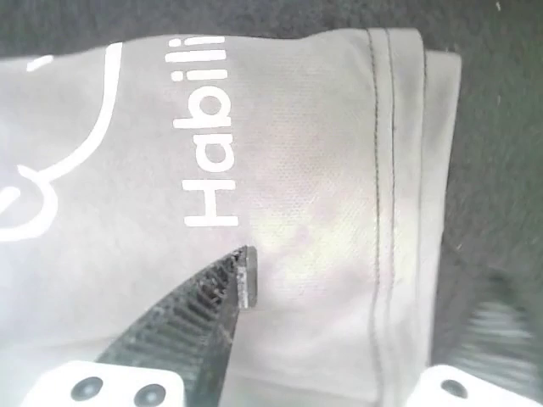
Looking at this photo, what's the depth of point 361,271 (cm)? 16.0 centimetres
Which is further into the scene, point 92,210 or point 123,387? point 92,210
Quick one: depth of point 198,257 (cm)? 16.3 centimetres
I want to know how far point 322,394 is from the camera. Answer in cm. 16.7 centimetres
